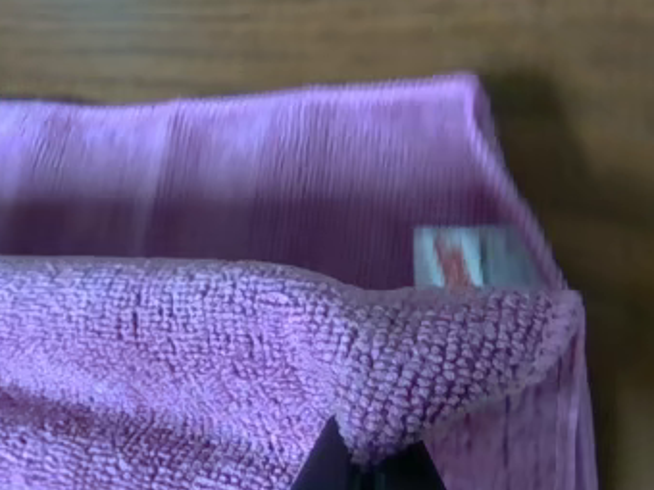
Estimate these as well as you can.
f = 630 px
How distant is point column 79, row 354 from point column 608, row 343?
a) 4.0 cm
b) 12.0 cm
c) 6.9 cm
d) 2.3 cm
=> b
how far between point column 143, row 412 and point column 493, row 256
a) 17.5 cm
b) 8.9 cm
c) 4.6 cm
d) 34.2 cm
=> b
In the actual world, point column 624, row 91 is how far from point column 0, row 62?
a) 23.9 cm
b) 35.6 cm
c) 16.1 cm
=> a
